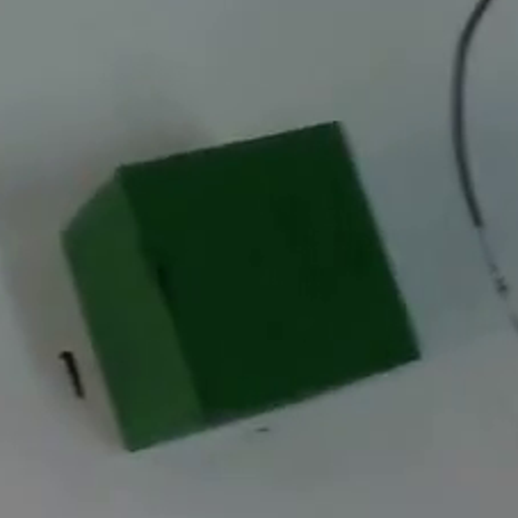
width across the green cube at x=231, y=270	66 millimeters.
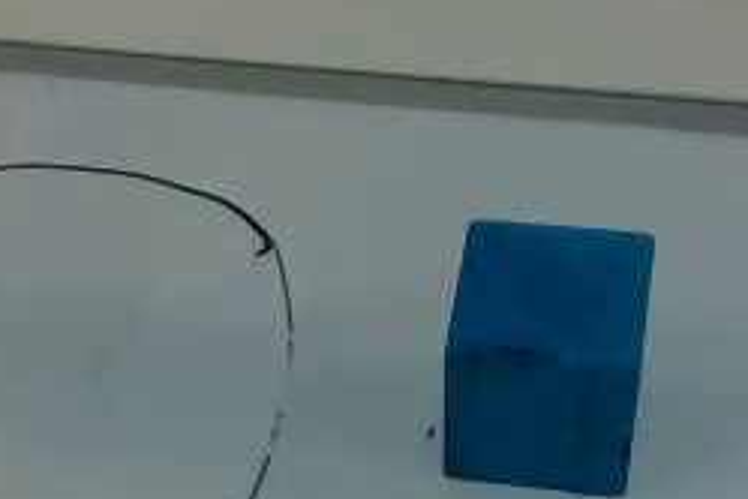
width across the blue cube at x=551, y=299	46 millimeters.
